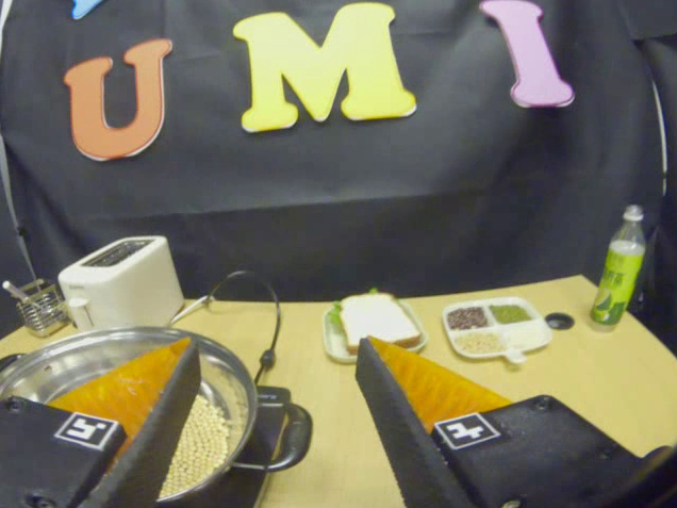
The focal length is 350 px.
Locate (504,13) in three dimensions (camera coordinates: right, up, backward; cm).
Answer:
(42.6, 58.5, -52.6)

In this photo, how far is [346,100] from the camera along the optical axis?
623 mm

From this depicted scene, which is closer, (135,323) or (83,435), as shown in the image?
(83,435)

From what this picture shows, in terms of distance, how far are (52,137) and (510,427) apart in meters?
0.97

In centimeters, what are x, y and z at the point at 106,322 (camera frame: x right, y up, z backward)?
(-31.5, -12.1, -39.1)

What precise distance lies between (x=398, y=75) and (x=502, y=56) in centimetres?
25.8

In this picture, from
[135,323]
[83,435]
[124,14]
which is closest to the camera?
[83,435]

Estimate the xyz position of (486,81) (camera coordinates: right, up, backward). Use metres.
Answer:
(0.338, 0.392, -0.592)

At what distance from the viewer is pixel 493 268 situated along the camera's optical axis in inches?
29.07

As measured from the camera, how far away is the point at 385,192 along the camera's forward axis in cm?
67.7

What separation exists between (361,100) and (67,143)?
2.315ft

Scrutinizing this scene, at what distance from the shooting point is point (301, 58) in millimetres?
592

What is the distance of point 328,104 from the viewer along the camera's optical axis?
62.5 centimetres

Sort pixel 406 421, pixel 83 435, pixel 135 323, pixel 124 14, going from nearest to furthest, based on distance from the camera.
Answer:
pixel 83 435, pixel 406 421, pixel 135 323, pixel 124 14

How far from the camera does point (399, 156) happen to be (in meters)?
0.65

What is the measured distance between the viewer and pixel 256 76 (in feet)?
1.96

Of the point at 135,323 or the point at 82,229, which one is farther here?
the point at 82,229

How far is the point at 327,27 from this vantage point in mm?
574

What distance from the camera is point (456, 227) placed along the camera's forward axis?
0.70 meters

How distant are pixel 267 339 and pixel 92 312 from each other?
0.872 ft

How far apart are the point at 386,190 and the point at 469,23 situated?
485 mm

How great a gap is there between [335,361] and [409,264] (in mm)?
347

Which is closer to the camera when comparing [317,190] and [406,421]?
[406,421]
